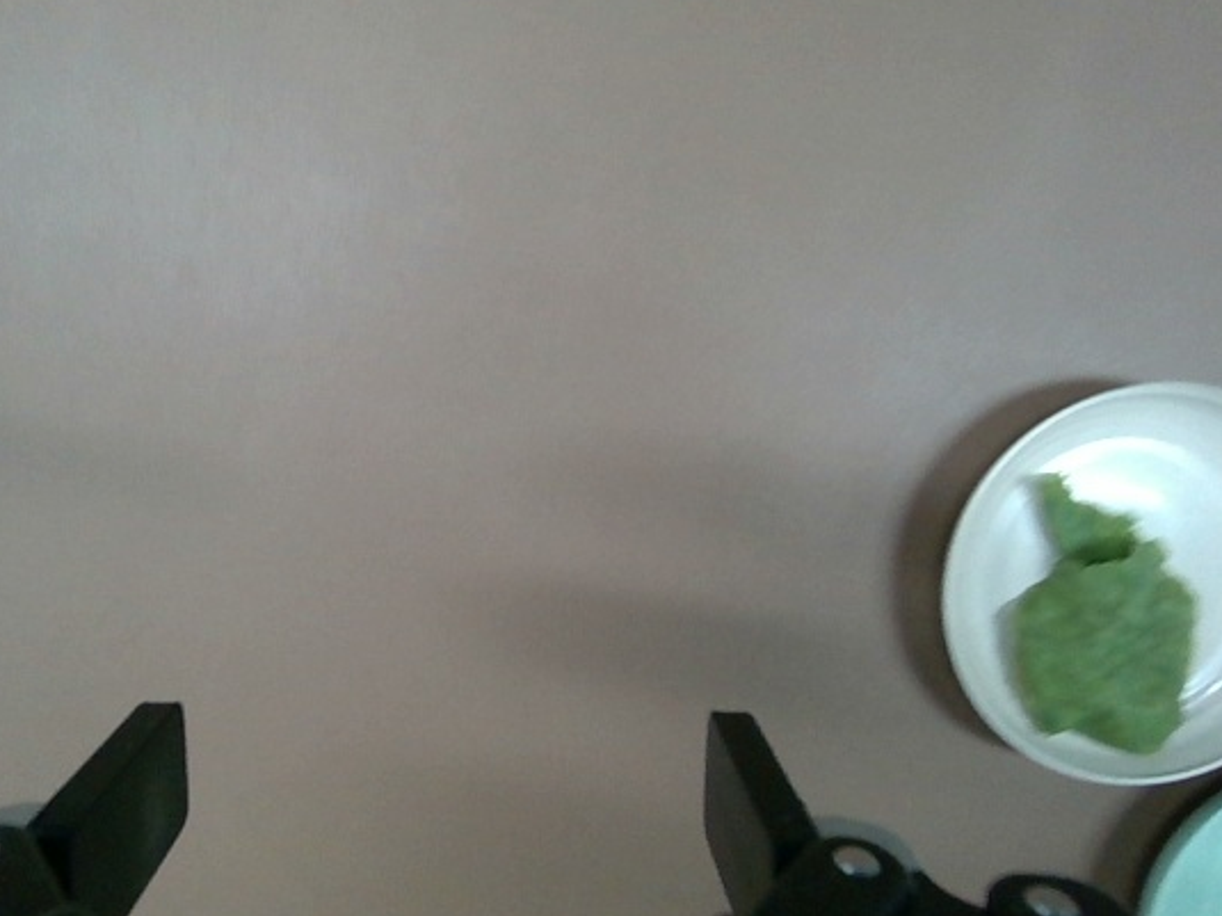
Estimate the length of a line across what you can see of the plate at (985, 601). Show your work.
Real size ≈ 18.9 cm
Edges: (1083, 400), (1083, 780)
Size in the image = 780 - 400 = 380 px
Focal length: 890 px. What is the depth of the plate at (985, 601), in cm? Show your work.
Distance from the camera = focal length × real size / size in the image = 890 × 18.9 / 380 = 44.3 cm
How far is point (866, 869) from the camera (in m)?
0.102
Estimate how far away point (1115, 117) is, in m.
0.427
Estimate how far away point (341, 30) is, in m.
0.415
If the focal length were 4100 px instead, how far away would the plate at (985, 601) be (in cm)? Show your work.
Distance from the camera = focal length × real size / size in the image = 4100 × 18.9 / 380 = 203.9 cm
